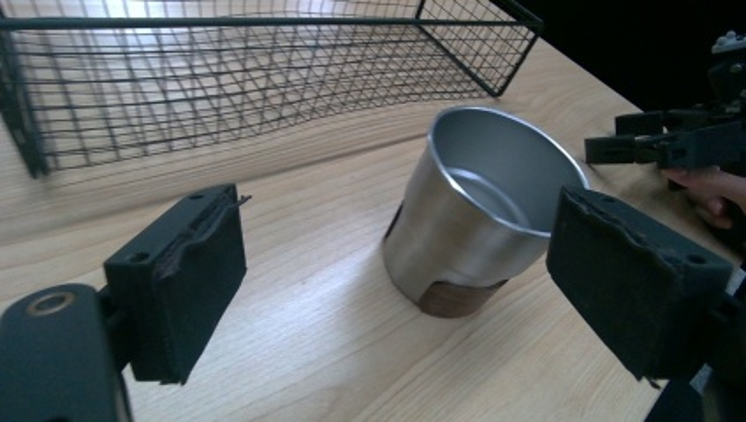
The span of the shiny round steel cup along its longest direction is 4 inches.
